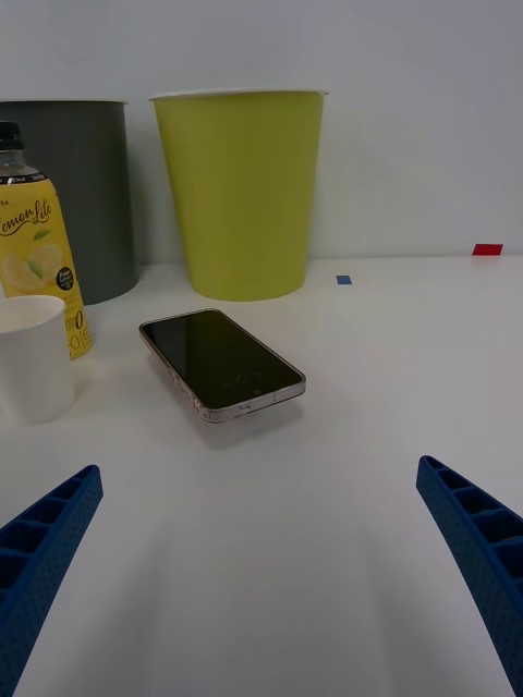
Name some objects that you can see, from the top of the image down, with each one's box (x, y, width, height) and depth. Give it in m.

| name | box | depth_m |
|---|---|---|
| yellow-green bin | [151, 89, 175, 212] | 0.454 |
| dark gray bin | [0, 100, 137, 205] | 0.460 |
| yellow lemon drink bottle | [0, 121, 92, 237] | 0.360 |
| white paper cup | [0, 295, 74, 128] | 0.309 |
| black smartphone | [139, 309, 167, 114] | 0.313 |

